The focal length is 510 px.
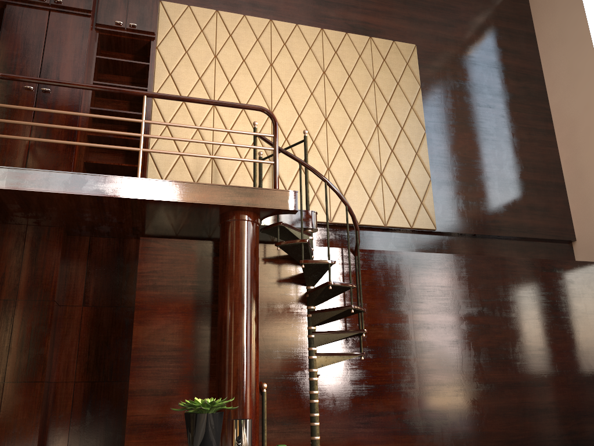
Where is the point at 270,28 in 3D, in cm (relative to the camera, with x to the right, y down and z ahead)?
(-30, -216, 572)

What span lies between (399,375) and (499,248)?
2277 mm

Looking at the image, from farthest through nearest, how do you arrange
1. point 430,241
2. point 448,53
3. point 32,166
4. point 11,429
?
point 448,53
point 430,241
point 32,166
point 11,429

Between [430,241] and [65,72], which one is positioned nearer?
[65,72]

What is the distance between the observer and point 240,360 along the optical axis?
3.62 metres

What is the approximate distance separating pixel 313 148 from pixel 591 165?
3.24 meters

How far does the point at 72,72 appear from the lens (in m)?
4.47

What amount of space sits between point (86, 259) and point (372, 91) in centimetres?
353

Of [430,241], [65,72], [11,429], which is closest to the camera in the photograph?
[11,429]

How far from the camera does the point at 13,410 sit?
12.3ft

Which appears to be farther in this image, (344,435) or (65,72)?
(65,72)

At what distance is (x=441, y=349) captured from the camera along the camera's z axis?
177 inches

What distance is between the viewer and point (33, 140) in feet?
11.9

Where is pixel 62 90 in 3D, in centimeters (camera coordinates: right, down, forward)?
(-201, -113, 440)

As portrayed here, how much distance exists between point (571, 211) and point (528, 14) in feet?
9.34

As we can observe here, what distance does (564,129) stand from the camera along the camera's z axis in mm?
6325

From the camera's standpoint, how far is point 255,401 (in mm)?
3608

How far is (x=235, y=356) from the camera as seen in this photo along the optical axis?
3626mm

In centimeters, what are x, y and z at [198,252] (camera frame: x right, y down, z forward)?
(-80, 24, 417)

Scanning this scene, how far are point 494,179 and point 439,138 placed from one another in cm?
80

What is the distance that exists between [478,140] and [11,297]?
5.09m

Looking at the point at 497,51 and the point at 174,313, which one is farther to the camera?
the point at 497,51

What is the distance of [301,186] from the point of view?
13.7 feet
